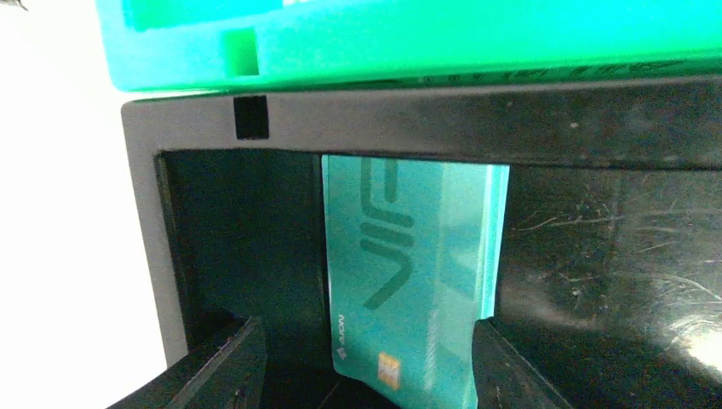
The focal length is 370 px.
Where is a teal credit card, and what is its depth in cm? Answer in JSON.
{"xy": [415, 210], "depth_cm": 11.3}
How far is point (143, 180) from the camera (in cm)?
7.4
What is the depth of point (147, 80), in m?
0.07
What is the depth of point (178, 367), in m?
0.06
